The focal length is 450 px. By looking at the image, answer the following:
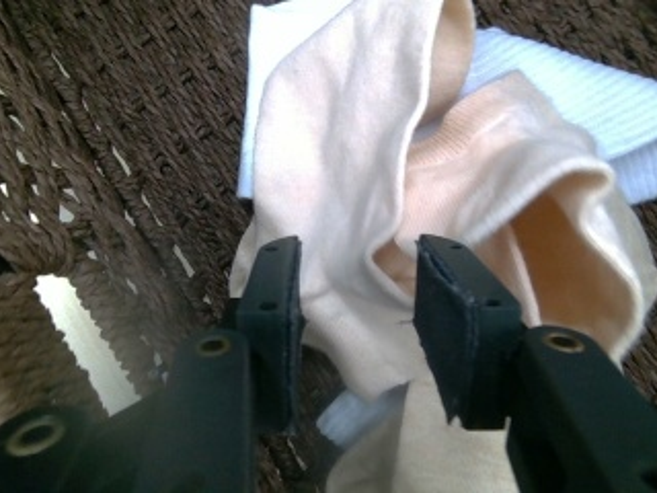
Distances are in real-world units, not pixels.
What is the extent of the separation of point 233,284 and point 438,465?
0.104 m

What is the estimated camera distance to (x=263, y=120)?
171 millimetres

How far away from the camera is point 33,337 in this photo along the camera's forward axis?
0.104 meters

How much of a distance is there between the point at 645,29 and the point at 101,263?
0.234 metres

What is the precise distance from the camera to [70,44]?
197mm

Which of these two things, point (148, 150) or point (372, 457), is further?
point (148, 150)

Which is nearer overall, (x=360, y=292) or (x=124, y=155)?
(x=360, y=292)

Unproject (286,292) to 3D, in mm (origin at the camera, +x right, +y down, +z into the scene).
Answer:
(-8, 8, 82)

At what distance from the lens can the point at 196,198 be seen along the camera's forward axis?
193mm

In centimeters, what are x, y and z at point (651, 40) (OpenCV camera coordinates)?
(13.6, -8.7, 19.0)

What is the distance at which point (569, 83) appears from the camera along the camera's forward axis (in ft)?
0.539

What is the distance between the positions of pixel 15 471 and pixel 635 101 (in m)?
0.198

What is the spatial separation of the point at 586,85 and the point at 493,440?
0.437ft

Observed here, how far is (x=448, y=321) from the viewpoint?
84mm

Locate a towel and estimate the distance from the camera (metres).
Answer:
(625, 101), 0.161 metres

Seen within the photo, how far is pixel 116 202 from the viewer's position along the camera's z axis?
0.626ft

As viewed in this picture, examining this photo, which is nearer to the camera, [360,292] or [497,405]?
[497,405]

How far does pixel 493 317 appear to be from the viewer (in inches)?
2.95
